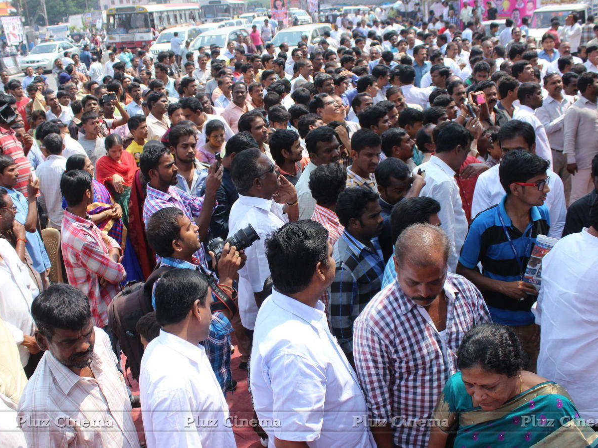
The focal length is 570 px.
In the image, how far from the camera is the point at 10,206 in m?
4.25

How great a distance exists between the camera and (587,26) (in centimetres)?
1383

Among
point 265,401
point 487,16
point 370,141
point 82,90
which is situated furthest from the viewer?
point 487,16

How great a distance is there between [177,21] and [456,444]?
115 feet

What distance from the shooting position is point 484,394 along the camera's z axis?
2.05 meters

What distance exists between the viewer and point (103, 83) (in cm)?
1322

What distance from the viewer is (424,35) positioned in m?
15.7

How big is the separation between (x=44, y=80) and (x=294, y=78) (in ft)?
20.4

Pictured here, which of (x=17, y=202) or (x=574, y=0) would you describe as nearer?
(x=17, y=202)

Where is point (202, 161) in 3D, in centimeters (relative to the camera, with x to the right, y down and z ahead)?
(-101, -66, 595)

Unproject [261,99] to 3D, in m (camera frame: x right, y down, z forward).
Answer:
(-0.58, -1.91, 8.69)

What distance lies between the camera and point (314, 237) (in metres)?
2.23

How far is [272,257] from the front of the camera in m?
2.24

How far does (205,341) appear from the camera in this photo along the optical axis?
293 cm

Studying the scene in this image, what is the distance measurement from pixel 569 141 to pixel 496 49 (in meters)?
5.72

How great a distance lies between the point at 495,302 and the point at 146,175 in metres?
2.75

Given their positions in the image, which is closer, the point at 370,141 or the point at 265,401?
the point at 265,401

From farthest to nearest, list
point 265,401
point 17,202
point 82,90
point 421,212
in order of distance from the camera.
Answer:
point 82,90, point 17,202, point 421,212, point 265,401

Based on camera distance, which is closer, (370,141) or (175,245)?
(175,245)

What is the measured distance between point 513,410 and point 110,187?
4409 mm

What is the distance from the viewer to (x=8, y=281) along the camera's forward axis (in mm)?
3427

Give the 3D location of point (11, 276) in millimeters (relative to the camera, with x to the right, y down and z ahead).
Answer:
(-1812, 330, 3514)

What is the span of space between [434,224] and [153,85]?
7848 mm
